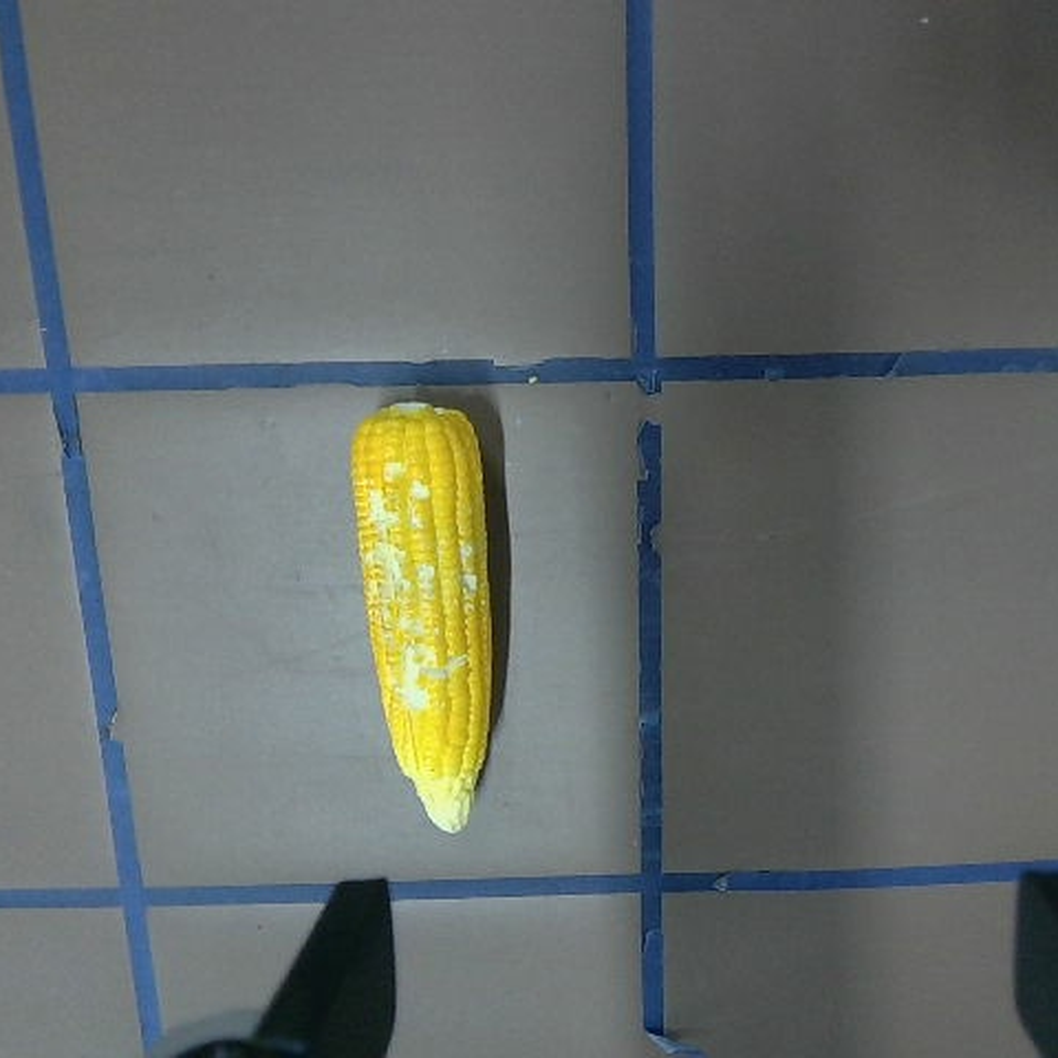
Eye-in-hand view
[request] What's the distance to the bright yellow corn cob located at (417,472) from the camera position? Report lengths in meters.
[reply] The range from the camera to the bright yellow corn cob located at (417,472) is 0.380 m.
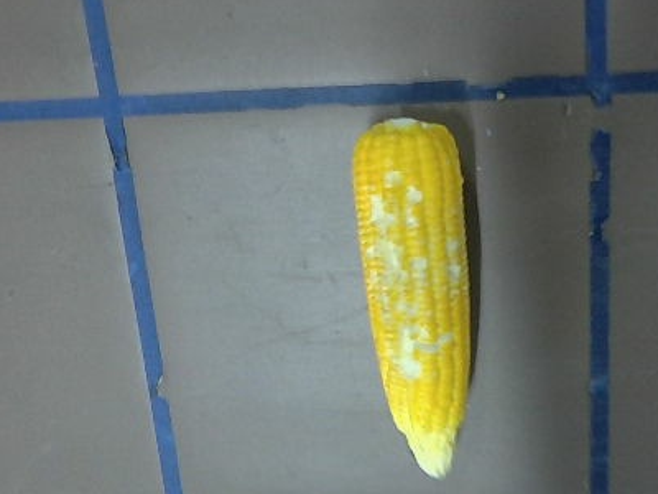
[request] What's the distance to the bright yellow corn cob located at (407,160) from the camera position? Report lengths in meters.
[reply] The range from the camera to the bright yellow corn cob located at (407,160) is 0.330 m.
